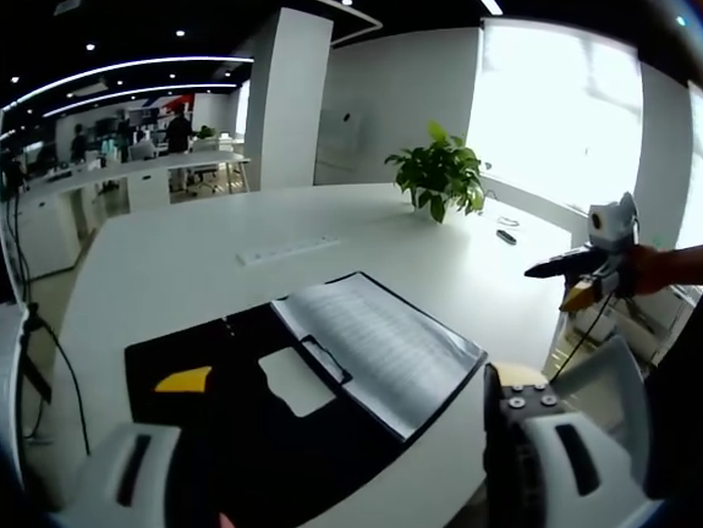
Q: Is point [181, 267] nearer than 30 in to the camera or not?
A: yes
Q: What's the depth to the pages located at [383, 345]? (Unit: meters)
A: It's roughly 0.362 m from the lens.
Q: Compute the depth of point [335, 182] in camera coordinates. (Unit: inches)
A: Approximately 145.0 in.
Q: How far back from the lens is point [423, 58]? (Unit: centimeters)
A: 219.4 cm from the camera.
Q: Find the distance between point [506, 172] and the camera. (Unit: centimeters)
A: Looks like 203.6 cm.
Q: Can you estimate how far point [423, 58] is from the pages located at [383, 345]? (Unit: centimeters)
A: I get 319.6 cm.
